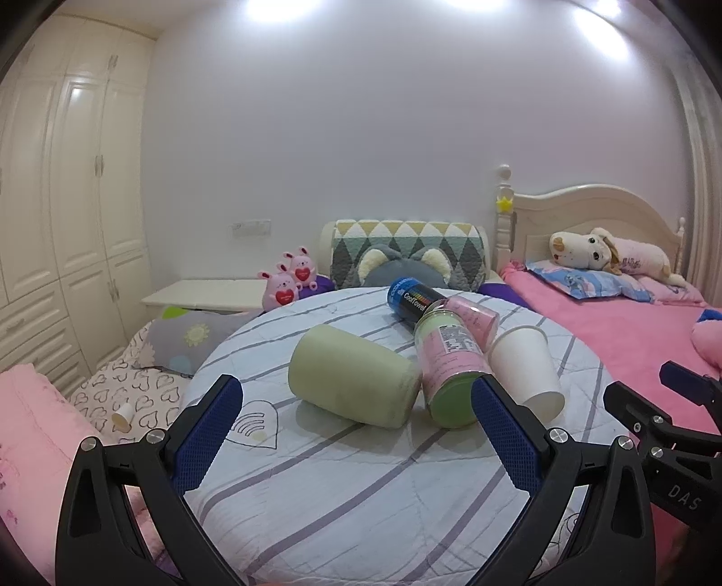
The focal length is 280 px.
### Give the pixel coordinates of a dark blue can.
(413,299)

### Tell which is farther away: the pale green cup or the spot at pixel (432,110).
the spot at pixel (432,110)

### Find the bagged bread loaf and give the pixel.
I don't see the bagged bread loaf anywhere in the frame.

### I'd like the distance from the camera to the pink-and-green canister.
22 centimeters

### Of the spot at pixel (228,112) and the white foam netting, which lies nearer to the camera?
No white foam netting in view, so I can't say.

